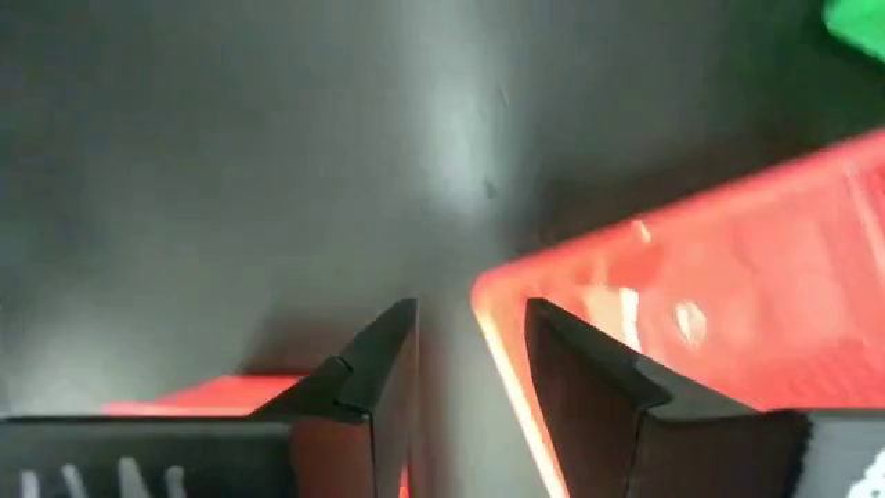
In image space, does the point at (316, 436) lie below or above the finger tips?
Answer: The point at (316, 436) appears below the finger tips in the picture.
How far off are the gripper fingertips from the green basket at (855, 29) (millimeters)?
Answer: 163 mm from the fingertips.
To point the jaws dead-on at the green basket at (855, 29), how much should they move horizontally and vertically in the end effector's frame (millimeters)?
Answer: It's 128 mm right and 71 mm up in the gripper's frame.
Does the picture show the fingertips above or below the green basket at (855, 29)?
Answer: The fingertips appear below the green basket at (855, 29) in the picture.
